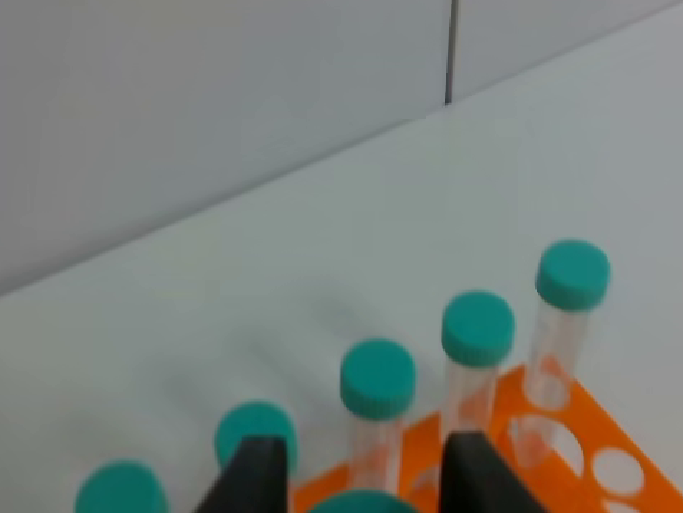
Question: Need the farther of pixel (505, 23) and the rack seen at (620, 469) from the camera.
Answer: pixel (505, 23)

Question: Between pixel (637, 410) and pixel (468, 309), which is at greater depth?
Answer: pixel (637, 410)

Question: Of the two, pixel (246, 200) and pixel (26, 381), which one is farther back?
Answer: pixel (246, 200)

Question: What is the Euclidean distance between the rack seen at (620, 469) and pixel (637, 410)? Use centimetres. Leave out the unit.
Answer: 4.5

